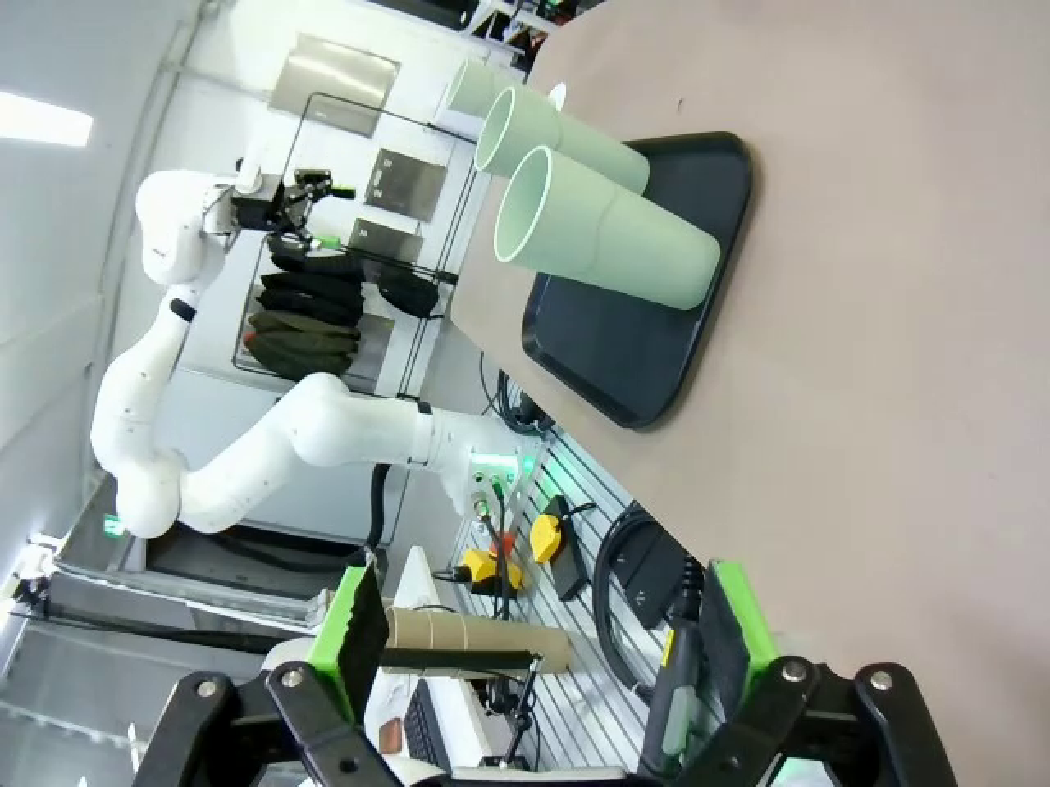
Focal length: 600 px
max dimension of the cup at (x=570, y=222) = 0.171m
width across the cup at (x=570, y=222) = 0.072m
larger camera distance the black tray or the cup at (x=570, y=222) = The black tray
